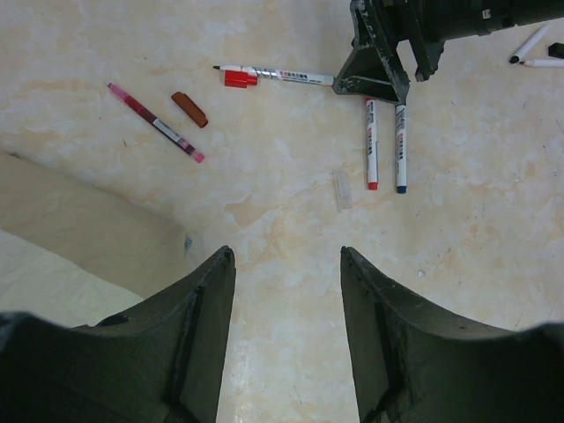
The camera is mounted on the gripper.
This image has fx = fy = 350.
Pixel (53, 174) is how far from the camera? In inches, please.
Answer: 11.7 inches
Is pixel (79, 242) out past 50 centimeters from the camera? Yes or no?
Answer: no
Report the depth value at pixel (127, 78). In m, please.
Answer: 0.343 meters
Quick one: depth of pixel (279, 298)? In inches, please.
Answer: 13.5 inches
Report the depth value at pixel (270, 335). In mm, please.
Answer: 337 millimeters
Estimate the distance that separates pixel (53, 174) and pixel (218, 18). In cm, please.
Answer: 23.0 centimeters
